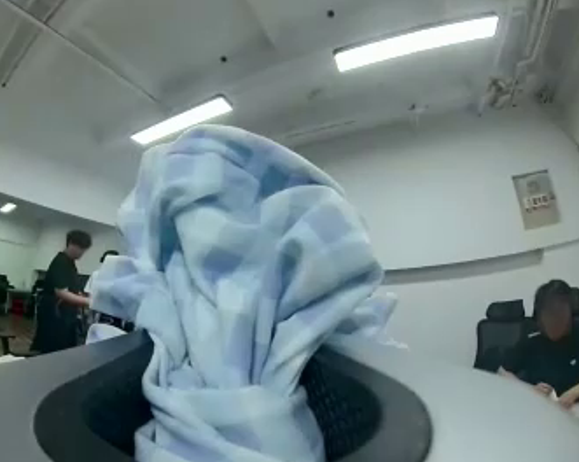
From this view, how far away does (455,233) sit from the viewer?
2602 millimetres

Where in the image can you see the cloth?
[233, 266]

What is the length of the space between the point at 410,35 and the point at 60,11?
2698 mm

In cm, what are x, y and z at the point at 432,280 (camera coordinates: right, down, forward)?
(147.7, 52.6, 267.9)

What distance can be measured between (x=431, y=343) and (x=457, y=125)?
7.594 ft

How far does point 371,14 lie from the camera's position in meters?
1.846

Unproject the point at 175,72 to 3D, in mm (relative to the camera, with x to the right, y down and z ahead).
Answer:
(-1137, -1649, 2267)

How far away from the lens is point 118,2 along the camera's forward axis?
1.375 m

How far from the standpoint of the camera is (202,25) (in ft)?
5.885

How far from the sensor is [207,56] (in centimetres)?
214.2

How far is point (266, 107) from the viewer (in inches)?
111.07

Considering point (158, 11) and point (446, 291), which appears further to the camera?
point (446, 291)

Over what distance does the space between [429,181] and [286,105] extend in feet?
5.839

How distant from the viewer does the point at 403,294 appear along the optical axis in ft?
9.080

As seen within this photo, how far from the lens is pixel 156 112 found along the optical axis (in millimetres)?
2724

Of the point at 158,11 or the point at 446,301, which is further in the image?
the point at 446,301

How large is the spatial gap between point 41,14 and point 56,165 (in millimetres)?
1838

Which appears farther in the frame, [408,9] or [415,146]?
[415,146]
